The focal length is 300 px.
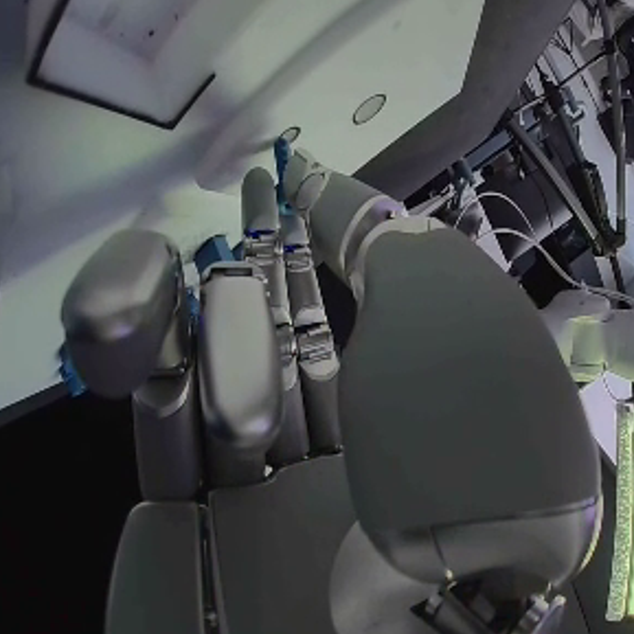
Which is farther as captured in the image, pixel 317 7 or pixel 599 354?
pixel 599 354

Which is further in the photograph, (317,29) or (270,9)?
(317,29)

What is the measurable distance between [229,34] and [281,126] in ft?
0.22

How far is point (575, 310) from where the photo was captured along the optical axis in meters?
0.35

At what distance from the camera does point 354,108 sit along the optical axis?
14.1 cm

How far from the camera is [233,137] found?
0.11 meters

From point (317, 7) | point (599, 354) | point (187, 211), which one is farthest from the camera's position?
point (599, 354)

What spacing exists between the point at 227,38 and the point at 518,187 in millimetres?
1563

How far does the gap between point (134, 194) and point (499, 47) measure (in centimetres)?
26.7

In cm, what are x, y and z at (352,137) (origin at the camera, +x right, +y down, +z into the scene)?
(2.1, -9.3, 17.5)

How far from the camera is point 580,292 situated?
1.192ft

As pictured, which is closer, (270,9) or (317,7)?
(270,9)

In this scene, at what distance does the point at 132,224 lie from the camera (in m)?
0.12

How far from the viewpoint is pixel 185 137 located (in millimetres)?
99

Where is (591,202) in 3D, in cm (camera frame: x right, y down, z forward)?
(61.2, -19.4, 45.3)

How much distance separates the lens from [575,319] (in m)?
0.34

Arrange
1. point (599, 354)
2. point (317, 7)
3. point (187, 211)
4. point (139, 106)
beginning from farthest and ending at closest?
point (599, 354) > point (187, 211) > point (317, 7) > point (139, 106)

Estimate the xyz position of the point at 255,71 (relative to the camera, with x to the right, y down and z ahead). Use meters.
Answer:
(-0.024, -0.069, 0.090)

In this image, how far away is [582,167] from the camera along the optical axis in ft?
1.45

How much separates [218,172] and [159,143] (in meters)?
0.03

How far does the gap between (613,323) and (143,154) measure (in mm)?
568

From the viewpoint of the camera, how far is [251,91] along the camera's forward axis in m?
0.10

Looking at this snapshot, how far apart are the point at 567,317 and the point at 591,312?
0.04m
